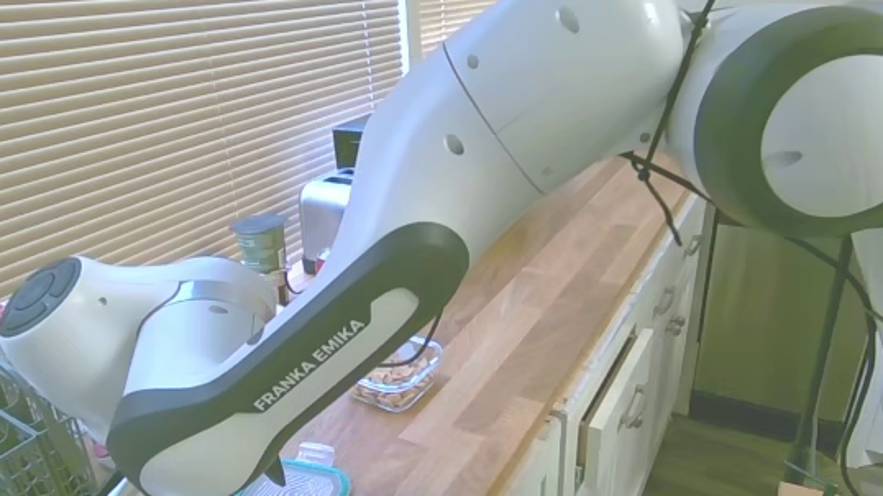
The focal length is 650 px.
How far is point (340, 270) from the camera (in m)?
0.349
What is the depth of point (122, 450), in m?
0.379
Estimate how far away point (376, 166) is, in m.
0.355
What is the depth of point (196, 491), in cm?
39.0
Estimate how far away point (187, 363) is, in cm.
39.7
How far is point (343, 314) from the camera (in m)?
0.346
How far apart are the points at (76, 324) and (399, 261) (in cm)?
23.1
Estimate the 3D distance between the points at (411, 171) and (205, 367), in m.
0.174
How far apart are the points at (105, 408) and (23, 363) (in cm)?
6.2
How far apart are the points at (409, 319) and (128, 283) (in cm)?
20.8
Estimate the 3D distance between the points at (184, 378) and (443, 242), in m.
0.176
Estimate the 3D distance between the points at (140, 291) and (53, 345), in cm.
6.2
